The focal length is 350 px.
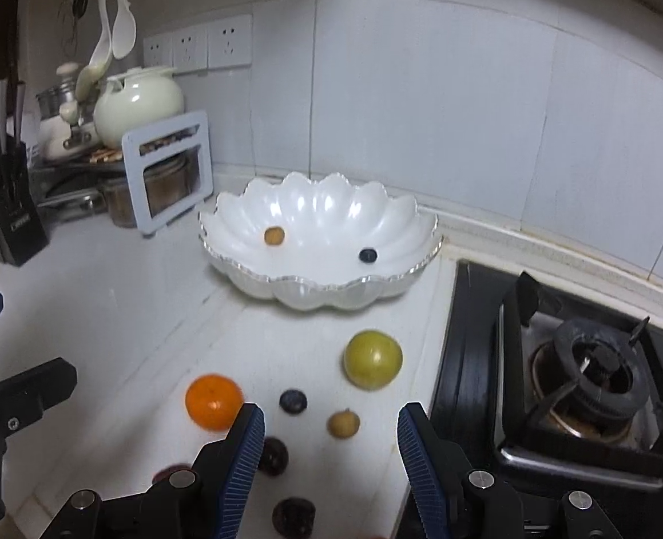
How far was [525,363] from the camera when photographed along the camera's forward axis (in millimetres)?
305

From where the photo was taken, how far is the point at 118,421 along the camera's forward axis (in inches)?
9.19

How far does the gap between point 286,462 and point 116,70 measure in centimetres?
80.1

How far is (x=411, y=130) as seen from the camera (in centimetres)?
46.8

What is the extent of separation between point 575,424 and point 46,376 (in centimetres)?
35.5

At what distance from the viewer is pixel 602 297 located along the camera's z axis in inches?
16.84

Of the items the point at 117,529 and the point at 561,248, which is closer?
the point at 117,529

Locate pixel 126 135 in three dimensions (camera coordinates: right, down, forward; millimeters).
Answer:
(-270, -188, 392)

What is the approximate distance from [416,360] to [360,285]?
0.297 feet

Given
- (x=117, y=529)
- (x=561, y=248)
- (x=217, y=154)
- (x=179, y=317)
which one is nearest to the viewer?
(x=117, y=529)

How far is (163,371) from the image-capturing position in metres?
0.285

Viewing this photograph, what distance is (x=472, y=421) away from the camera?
0.251m

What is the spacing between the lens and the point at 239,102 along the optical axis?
53.6 centimetres

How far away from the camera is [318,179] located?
563mm

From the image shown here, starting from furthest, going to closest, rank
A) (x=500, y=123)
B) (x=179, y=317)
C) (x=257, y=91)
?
(x=257, y=91) > (x=500, y=123) > (x=179, y=317)

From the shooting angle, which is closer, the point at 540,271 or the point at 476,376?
the point at 476,376

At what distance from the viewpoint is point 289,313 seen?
36.2 cm

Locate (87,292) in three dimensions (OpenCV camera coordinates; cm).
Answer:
(-31.5, 2.0, 37.7)

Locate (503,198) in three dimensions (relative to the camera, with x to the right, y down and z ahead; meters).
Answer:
(0.247, -0.109, 0.464)

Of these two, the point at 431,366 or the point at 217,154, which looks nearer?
the point at 431,366

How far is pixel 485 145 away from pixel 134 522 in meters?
0.514

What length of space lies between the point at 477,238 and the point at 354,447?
37.1 cm

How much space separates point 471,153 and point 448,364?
0.303 m
